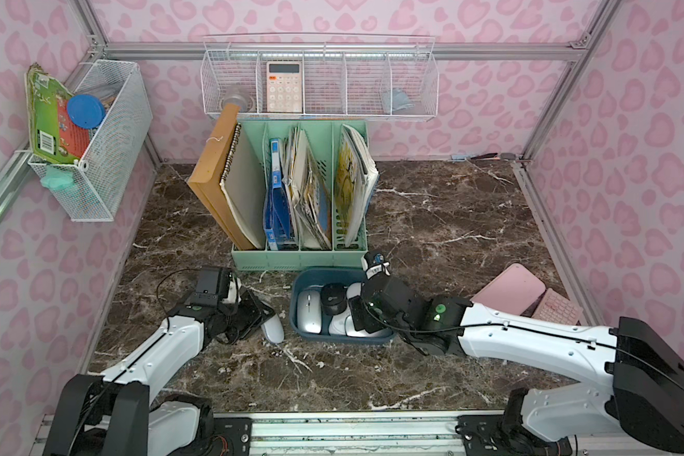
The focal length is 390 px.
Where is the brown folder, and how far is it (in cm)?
(204, 181), 73.7 cm
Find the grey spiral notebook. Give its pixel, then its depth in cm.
(244, 196), 85.8 cm
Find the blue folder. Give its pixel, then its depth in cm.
(277, 218), 95.2 cm
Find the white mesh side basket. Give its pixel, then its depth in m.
(96, 194), 0.757 m
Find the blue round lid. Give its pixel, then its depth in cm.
(87, 112), 76.0 cm
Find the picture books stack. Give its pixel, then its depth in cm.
(302, 169), 89.9 cm
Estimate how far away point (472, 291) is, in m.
0.95
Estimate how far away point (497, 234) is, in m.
1.05
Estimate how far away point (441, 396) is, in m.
0.80
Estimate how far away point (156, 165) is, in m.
1.25
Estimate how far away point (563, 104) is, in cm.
107.2
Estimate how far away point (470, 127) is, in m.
1.18
